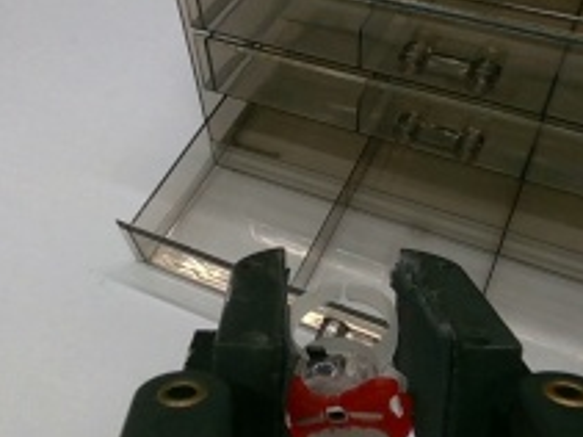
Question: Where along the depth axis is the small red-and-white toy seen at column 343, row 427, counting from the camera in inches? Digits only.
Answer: 3.2

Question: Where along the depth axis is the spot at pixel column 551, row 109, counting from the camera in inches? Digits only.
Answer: 8.5

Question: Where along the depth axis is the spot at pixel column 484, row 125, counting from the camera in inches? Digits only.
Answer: 9.1

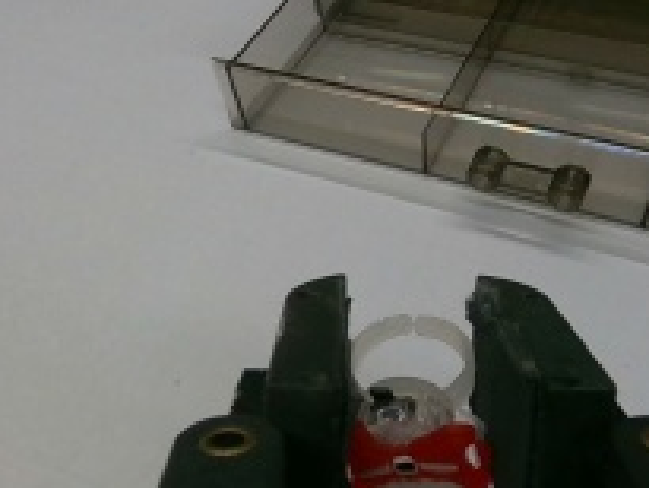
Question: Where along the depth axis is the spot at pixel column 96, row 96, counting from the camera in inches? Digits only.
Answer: 11.5

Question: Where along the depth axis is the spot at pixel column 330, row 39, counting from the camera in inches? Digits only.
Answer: 11.7

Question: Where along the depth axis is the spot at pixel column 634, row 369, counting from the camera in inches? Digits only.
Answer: 6.9

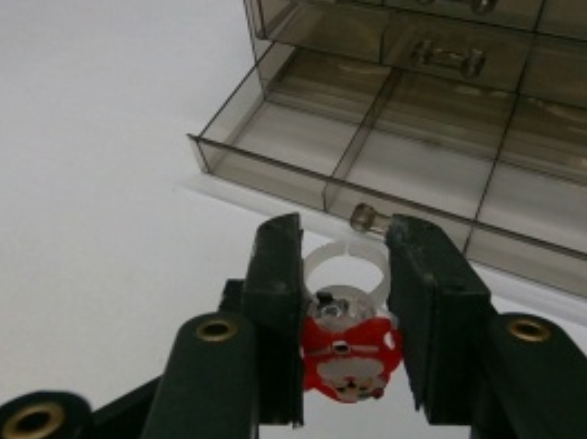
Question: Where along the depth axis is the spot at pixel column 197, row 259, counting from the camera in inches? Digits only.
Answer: 9.6

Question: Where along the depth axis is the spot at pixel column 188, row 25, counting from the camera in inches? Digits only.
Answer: 14.9

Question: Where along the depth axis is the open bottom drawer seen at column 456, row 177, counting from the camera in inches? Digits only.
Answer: 10.1

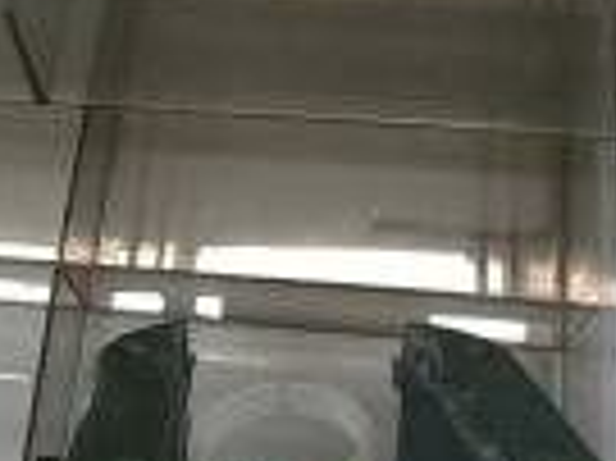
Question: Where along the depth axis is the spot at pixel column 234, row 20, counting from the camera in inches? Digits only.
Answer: 4.2

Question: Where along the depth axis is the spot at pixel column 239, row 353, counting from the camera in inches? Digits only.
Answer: 5.9

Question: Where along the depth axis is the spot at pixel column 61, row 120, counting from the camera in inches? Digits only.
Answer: 6.5

